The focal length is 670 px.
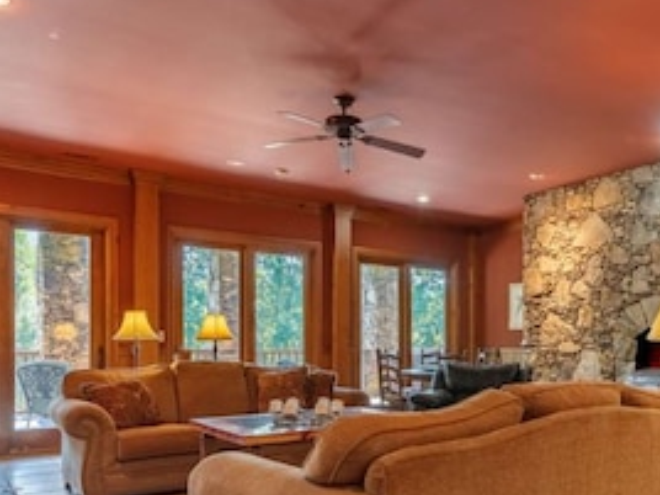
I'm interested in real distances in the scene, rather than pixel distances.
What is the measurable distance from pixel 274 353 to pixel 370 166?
2.61 m

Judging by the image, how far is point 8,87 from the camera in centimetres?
495

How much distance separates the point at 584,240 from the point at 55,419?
4.90 meters

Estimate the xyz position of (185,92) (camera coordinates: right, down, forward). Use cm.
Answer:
(-89, -97, 480)

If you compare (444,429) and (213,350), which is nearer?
(444,429)

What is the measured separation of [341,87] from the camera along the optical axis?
4493mm

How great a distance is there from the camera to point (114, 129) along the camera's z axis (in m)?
5.73

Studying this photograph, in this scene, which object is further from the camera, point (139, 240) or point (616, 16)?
point (139, 240)

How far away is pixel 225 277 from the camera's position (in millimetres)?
7614

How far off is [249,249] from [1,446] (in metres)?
3.02

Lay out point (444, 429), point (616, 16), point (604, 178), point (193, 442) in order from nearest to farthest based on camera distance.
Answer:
point (444, 429) < point (616, 16) < point (193, 442) < point (604, 178)

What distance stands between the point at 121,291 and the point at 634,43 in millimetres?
5152

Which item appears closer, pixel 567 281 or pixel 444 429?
pixel 444 429

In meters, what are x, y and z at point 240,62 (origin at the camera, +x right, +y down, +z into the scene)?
(-0.48, -1.04, 4.23)

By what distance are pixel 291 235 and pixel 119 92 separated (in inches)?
128

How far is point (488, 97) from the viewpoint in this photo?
451cm

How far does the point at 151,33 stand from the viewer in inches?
156

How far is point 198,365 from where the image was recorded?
5.24m

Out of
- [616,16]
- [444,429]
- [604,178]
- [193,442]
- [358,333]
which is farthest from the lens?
[358,333]

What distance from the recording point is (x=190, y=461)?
4464 mm

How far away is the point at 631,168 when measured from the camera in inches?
238

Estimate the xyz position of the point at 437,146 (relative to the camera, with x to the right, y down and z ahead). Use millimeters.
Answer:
(926, -817, 5667)

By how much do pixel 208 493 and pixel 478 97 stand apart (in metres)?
3.31
